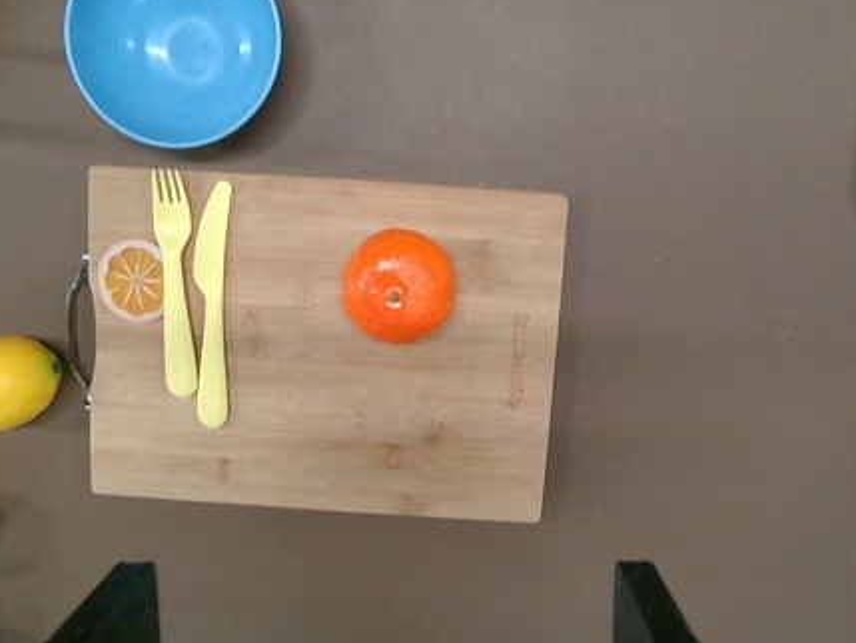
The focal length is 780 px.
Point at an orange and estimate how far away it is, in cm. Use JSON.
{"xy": [398, 278], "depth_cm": 47.5}
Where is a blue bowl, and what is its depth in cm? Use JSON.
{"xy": [172, 22], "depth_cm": 51.3}
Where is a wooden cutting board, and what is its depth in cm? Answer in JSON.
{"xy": [348, 422], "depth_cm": 55.3}
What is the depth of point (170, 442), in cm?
55.6
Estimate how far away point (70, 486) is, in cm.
57.0
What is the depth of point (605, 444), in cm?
56.5
